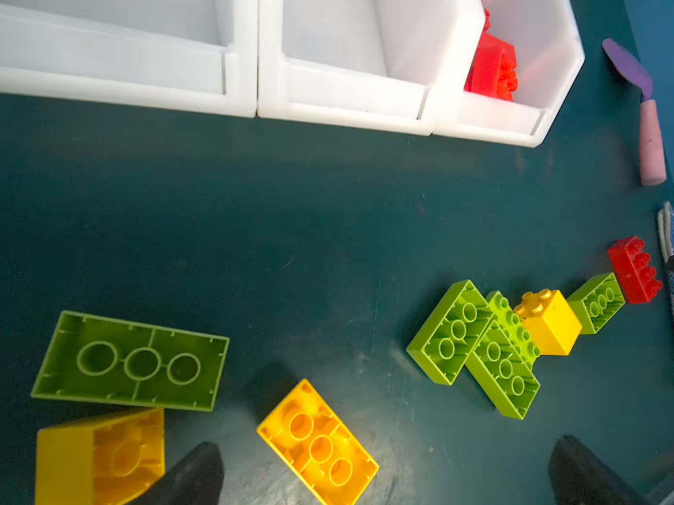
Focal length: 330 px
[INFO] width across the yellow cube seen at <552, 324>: 3.8cm
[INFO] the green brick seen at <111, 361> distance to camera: 14.1cm
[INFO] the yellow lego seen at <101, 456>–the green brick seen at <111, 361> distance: 3.5cm
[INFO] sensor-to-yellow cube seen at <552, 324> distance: 25.4cm
